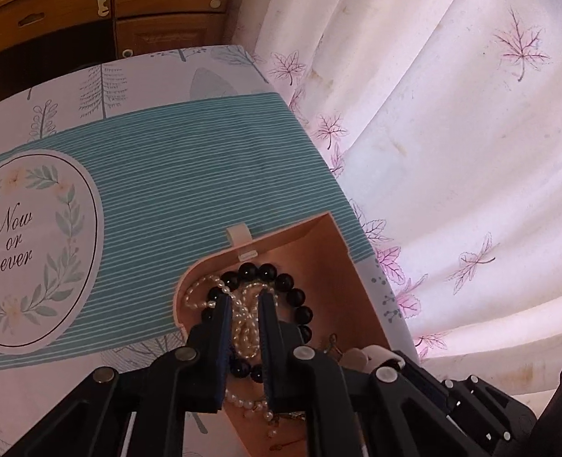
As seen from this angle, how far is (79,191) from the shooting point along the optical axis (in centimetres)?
19.4

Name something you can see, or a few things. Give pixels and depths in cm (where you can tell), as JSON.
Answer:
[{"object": "open peach jewelry box", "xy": [346, 276], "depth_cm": 20.7}, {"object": "flowered curtain", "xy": [451, 149], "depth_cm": 25.0}, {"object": "white pearl necklace", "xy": [244, 325]}, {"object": "black bead bracelet", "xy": [295, 296]}]

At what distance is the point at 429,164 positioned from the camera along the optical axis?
28.0 cm

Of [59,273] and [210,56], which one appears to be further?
[210,56]

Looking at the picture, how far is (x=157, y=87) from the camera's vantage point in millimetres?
269

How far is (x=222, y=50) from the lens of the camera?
0.335 meters

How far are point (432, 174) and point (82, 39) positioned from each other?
35.36 inches

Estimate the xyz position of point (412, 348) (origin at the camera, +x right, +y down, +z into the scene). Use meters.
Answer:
(0.142, 0.124, 0.241)

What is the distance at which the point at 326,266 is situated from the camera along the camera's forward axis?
22.4 cm

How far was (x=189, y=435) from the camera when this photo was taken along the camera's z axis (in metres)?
0.151

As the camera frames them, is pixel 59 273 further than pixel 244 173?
No

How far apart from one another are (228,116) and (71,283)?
0.233 meters

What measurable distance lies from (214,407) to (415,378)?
126 mm

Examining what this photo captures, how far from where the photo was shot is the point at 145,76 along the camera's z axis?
271 mm

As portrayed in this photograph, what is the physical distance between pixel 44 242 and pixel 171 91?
0.219 meters

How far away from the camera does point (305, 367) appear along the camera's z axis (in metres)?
0.070

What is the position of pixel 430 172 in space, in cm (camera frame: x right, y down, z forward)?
(18.2, -6.6, 28.5)

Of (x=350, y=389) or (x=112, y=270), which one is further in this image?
(x=112, y=270)
